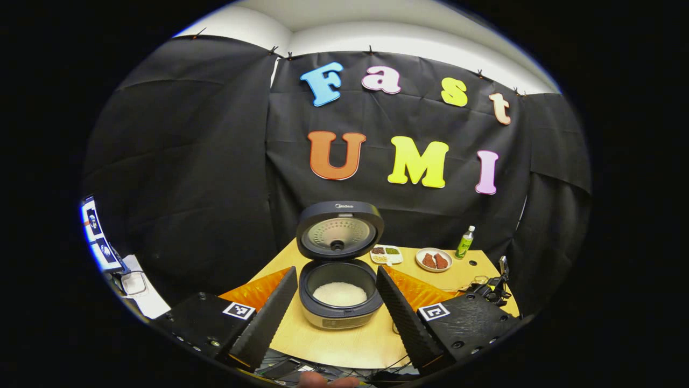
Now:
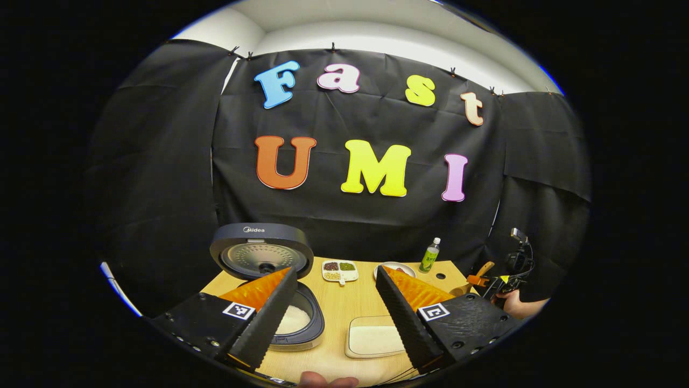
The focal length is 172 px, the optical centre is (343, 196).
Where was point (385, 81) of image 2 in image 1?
[423, 82]
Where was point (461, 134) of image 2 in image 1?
[492, 133]
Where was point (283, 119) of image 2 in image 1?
[333, 116]
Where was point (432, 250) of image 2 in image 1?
[467, 238]
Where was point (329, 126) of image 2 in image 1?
[376, 124]
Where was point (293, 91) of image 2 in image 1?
[340, 91]
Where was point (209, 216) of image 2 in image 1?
[261, 205]
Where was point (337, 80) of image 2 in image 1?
[379, 81]
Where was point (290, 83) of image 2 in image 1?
[337, 83]
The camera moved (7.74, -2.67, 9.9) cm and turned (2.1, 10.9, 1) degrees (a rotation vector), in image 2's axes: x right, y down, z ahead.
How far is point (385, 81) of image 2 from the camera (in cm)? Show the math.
Same point in image 1: (423, 82)
Lens distortion: too large to triangulate
Estimated depth ≈ 68.9 cm
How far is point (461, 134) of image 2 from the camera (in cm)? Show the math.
Same point in image 1: (492, 133)
Lens distortion: too large to triangulate
Estimated depth ≈ 71.7 cm
